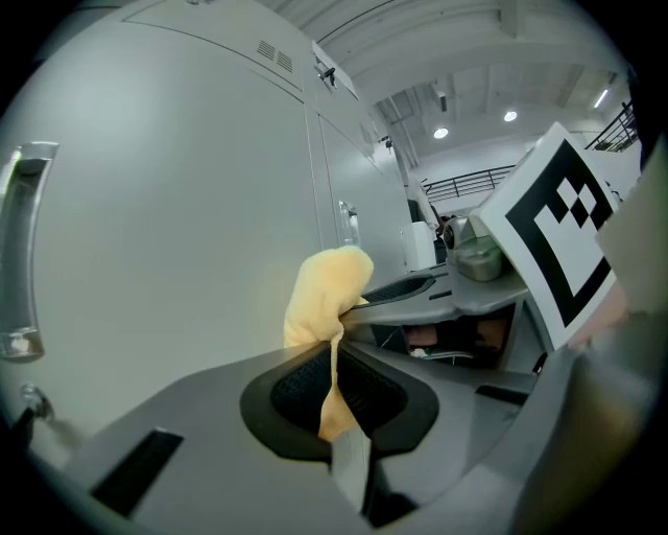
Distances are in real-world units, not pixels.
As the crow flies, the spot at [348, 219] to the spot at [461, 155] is 796.8 cm.
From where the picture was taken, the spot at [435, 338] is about 7.9 cm away.
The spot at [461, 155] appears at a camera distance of 452.1 cm.
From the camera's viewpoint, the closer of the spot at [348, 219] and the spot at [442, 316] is the spot at [442, 316].
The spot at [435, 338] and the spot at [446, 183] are 751.4 cm apart.
